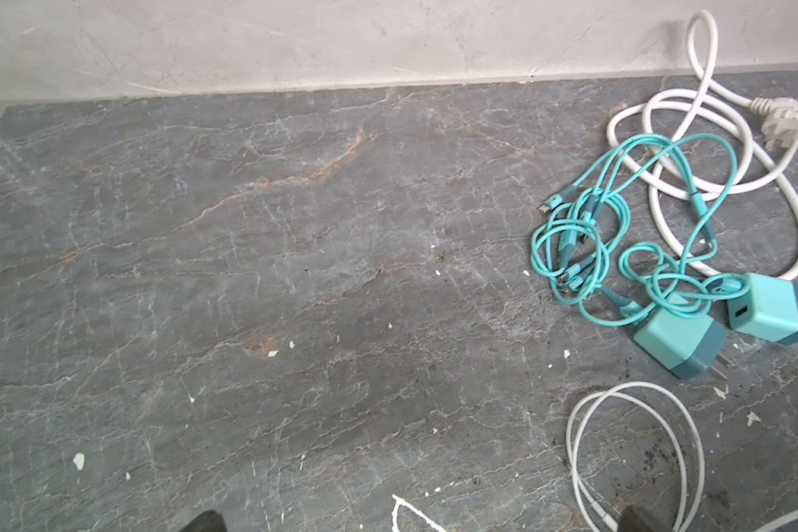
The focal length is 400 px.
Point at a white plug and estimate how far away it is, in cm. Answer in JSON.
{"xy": [785, 114], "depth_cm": 38.3}
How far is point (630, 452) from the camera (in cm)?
26.8
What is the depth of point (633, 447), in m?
0.270
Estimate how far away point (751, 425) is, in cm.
27.9
